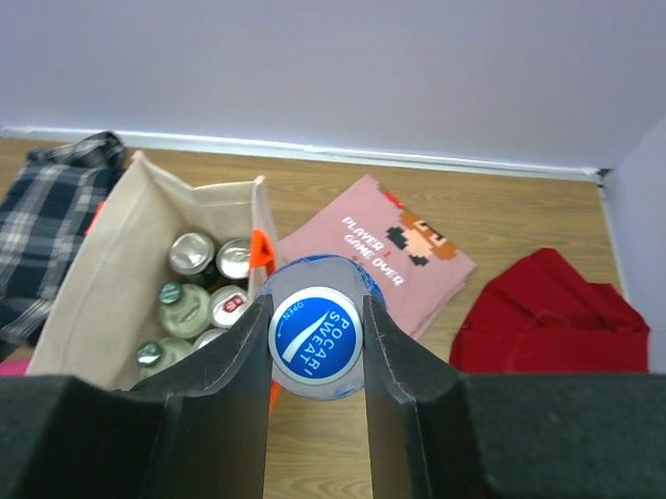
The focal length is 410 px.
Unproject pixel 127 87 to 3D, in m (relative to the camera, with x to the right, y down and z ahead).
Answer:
(-0.342, -0.269, 0.663)

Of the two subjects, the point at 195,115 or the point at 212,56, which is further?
the point at 195,115

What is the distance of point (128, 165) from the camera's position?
0.72 metres

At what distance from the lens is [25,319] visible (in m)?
0.57

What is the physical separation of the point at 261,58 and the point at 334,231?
278 millimetres

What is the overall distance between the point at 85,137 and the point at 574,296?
884 mm

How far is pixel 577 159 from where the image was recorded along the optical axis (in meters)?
0.74

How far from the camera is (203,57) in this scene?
60.0 cm

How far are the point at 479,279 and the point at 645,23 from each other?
39.1 centimetres

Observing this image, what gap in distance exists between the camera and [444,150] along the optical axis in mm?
741

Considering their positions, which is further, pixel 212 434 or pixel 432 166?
pixel 432 166

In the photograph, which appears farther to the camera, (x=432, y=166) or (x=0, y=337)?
(x=432, y=166)

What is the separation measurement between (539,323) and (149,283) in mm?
526

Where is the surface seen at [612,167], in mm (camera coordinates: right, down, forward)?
(510, -155, 745)

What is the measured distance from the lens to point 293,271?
0.16m

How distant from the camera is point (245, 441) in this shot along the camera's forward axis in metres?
0.09

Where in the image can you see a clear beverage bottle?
[315, 331]

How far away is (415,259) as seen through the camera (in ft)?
2.08
